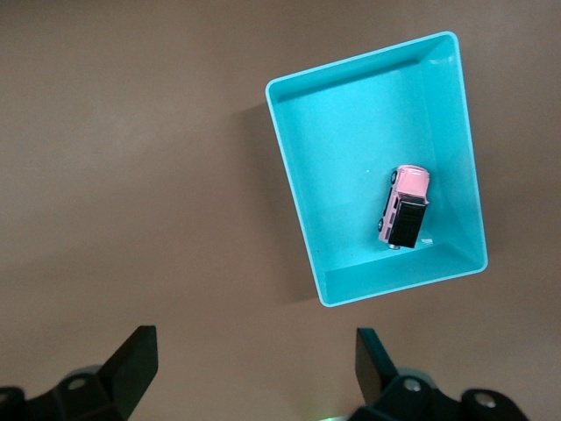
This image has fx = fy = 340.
the jeep offset from gripper (L/R) (inches; use signs: + is right): +7.3
in-hand camera vertical offset from the gripper axis to the jeep (inches; count up as positive): +1.1
